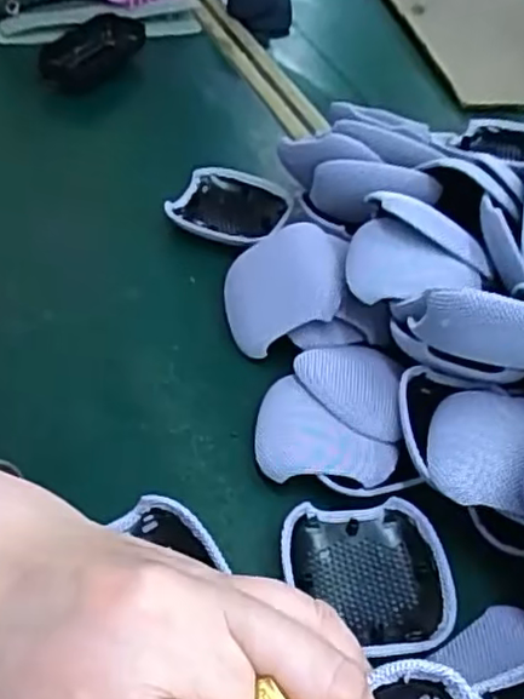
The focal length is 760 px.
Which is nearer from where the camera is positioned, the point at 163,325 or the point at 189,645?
the point at 189,645

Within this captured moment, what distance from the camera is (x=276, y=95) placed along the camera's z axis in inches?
29.48

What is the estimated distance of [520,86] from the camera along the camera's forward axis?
836 millimetres

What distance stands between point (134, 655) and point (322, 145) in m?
0.397

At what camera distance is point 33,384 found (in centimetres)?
48.1

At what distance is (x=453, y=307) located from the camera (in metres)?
0.362

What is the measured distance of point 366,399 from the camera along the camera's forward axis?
41.7cm

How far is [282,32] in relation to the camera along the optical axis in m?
0.833

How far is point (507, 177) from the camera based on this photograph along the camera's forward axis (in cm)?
48.7

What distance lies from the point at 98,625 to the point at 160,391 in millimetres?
294

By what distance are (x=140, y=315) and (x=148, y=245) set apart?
2.75 inches

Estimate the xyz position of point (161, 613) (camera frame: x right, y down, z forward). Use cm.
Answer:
(-2.3, 6.1, 16.8)

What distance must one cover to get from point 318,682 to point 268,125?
1.902 ft

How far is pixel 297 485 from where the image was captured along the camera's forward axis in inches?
15.52

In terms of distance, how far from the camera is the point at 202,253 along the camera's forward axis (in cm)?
53.5

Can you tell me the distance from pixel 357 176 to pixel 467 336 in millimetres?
162

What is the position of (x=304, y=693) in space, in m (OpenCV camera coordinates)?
(0.010, 0.080, 0.168)

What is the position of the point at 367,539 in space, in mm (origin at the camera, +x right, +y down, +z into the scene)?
(53, 97, 377)

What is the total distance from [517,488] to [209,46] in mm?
578
